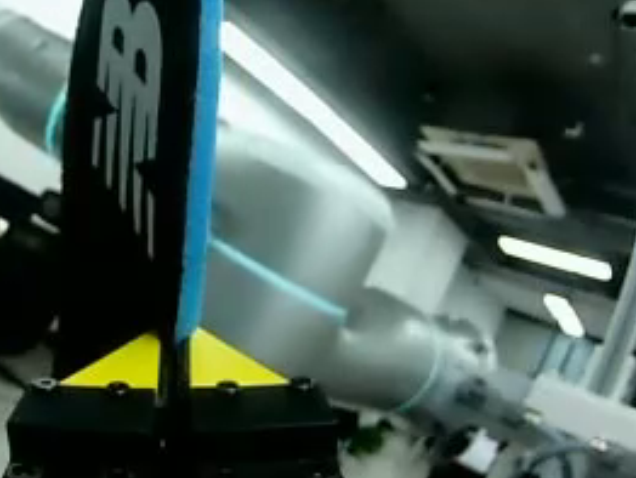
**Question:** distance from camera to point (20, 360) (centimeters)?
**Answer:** 254.6 centimeters

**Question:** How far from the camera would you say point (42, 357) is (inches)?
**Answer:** 108.8 inches

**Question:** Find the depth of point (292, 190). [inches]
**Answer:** 13.6 inches

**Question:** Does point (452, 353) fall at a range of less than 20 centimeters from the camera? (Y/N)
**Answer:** N

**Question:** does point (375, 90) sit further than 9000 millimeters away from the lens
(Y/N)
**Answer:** N

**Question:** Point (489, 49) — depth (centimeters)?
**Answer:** 334.0 centimeters

